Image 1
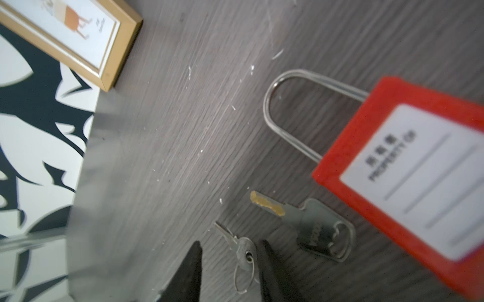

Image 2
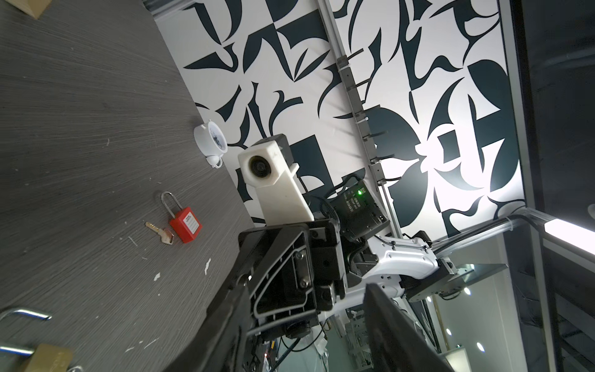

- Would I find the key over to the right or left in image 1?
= right
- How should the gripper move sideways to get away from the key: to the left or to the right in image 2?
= right
